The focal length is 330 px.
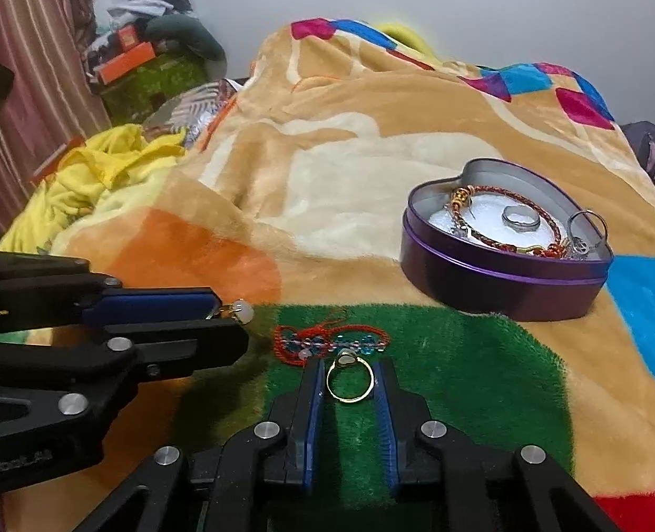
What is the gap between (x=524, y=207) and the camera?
15.2cm

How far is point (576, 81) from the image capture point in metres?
0.442

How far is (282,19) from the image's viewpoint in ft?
3.931

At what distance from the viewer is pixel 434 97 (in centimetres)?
26.0

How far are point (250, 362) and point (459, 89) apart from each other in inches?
11.96

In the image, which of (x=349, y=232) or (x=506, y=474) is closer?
(x=506, y=474)

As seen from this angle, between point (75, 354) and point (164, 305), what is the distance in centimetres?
5.0

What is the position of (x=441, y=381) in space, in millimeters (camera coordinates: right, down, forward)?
(42, 42, 110)

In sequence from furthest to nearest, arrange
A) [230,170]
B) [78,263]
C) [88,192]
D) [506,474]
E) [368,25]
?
1. [368,25]
2. [88,192]
3. [230,170]
4. [78,263]
5. [506,474]

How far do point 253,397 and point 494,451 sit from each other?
8.8 centimetres

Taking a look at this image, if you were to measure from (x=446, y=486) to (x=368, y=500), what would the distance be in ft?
0.143

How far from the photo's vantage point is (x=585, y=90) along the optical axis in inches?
16.91

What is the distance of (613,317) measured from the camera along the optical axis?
0.367 feet

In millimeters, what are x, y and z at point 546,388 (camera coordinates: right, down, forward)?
(78, 43, 91)

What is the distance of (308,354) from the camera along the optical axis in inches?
5.02

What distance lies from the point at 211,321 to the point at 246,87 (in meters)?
0.599

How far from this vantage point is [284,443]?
0.237 feet

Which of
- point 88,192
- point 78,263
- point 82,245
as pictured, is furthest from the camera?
point 88,192

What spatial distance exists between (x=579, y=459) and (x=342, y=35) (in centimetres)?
65.7

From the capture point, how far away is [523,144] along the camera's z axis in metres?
0.219

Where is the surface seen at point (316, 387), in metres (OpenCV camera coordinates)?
(-0.004, 0.038, 0.096)

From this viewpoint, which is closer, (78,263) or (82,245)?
(78,263)
